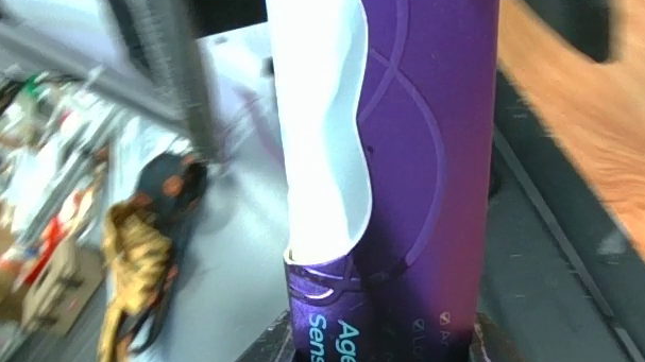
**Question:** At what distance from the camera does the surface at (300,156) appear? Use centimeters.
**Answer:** 10.7 centimeters

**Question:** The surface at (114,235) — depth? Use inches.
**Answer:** 34.8 inches

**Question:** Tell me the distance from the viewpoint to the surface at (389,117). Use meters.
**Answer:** 0.103 meters

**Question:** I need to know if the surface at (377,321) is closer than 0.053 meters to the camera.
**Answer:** no

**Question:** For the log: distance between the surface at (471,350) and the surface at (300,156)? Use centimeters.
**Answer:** 4.4 centimeters

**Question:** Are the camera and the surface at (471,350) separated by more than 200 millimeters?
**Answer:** no

